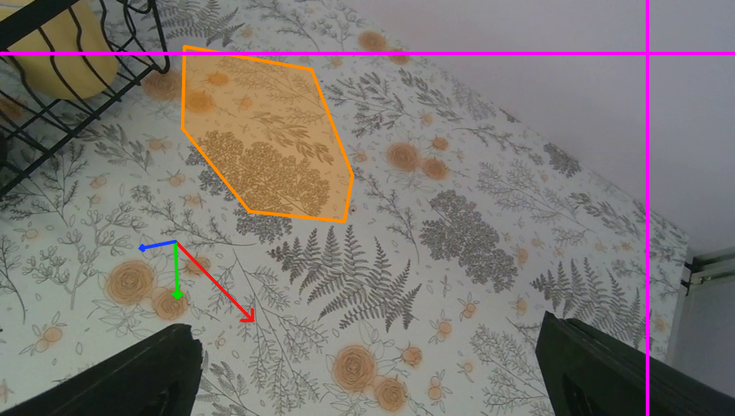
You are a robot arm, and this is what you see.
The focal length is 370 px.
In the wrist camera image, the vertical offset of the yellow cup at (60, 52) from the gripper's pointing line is 60 mm up.
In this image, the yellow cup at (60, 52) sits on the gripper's left.
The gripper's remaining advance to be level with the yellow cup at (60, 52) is 252 mm.
